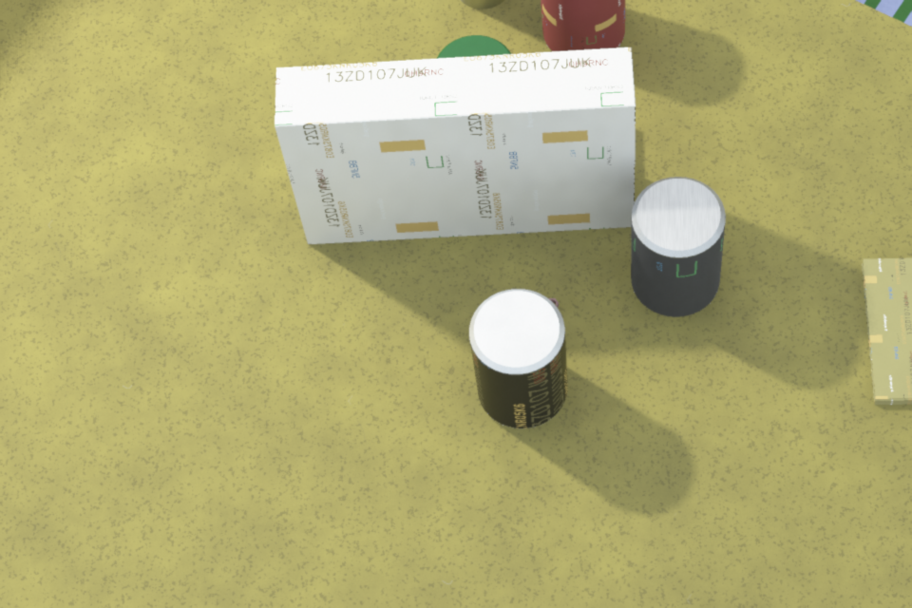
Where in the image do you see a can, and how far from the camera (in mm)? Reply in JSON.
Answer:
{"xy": [676, 246], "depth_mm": 1565}

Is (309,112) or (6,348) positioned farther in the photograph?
(6,348)

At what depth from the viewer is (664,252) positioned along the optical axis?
5.137 feet

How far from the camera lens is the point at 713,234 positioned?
156.8 centimetres

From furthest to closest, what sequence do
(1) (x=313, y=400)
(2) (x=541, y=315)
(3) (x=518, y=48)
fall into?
1. (3) (x=518, y=48)
2. (1) (x=313, y=400)
3. (2) (x=541, y=315)

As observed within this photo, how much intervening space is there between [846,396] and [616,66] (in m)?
0.328

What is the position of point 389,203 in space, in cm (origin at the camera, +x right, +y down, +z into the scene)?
(-5.6, -8.3, 165.9)

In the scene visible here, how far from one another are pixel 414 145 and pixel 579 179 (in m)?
0.145

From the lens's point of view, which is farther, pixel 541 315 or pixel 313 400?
pixel 313 400

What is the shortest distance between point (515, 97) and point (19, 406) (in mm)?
492

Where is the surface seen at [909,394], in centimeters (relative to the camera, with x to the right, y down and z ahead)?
(36.4, 7.3, 160.1)

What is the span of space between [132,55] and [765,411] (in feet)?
2.177

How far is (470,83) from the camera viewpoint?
1558mm

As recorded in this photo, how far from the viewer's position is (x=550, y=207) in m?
1.670

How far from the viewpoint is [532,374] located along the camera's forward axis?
5.029 ft

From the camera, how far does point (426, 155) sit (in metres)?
1.594

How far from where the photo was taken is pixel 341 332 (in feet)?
5.496

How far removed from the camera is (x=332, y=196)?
64.83 inches
